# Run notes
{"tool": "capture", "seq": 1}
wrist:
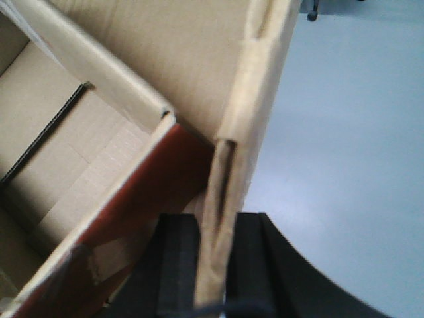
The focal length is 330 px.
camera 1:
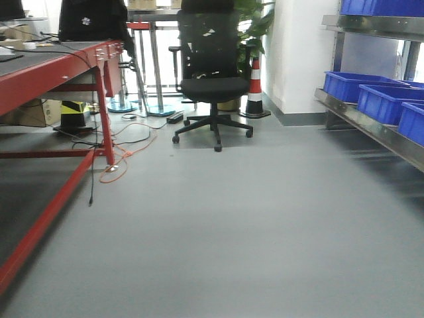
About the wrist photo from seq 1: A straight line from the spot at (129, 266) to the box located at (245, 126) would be 12.1 centimetres long.
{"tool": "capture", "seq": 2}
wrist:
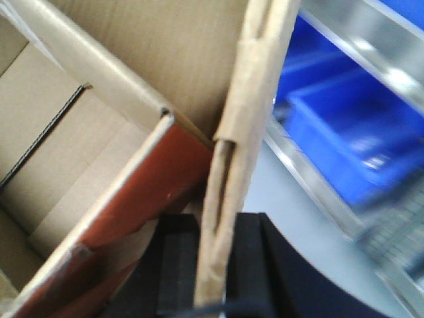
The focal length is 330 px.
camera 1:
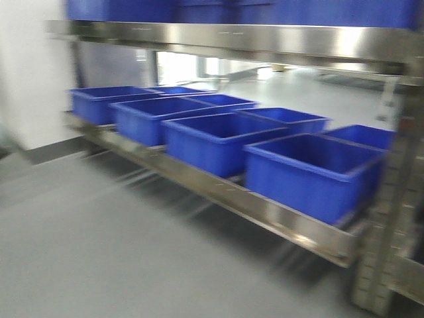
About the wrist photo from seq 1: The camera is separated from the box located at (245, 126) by 8.4 centimetres.
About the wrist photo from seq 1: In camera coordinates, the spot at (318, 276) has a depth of 7.4 centimetres.
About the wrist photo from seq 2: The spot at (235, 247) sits 8.5 centimetres from the camera.
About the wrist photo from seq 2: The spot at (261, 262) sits 8.2 centimetres from the camera.
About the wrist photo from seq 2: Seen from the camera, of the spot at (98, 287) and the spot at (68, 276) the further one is the spot at (98, 287).
